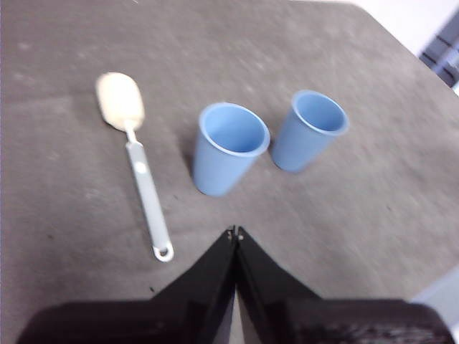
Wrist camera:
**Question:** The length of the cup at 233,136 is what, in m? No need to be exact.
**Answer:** 0.12 metres

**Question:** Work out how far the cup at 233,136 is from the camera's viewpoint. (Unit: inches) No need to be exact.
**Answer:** 17 inches

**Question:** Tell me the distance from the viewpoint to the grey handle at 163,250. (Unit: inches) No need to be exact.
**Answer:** 15 inches

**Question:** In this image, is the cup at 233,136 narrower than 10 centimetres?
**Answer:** Yes

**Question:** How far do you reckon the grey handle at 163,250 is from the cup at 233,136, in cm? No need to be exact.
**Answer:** 17 centimetres

